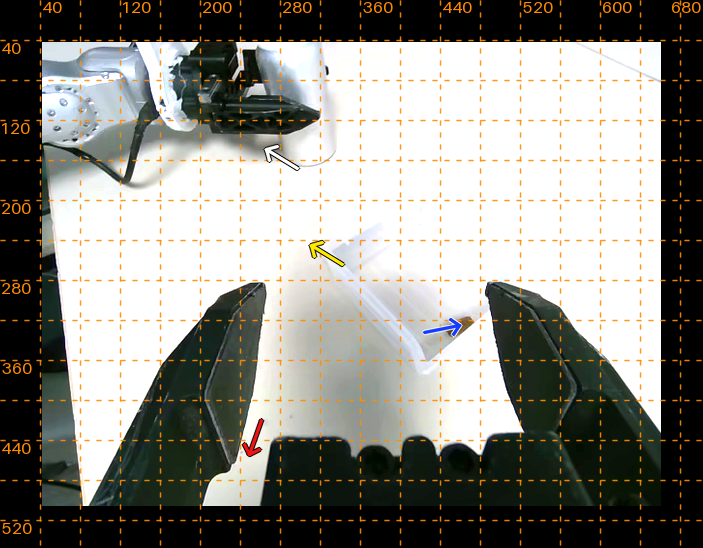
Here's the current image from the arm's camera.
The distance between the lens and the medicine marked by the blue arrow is twenty-five centimetres.
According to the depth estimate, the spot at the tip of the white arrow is thirty-eight centimetres from the camera.
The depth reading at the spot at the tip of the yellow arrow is thirty centimetres.
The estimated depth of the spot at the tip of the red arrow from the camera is twenty-one centimetres.
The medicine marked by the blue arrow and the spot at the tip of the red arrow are fifteen centimetres apart.
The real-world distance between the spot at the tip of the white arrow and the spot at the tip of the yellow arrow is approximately fourteen centimetres.
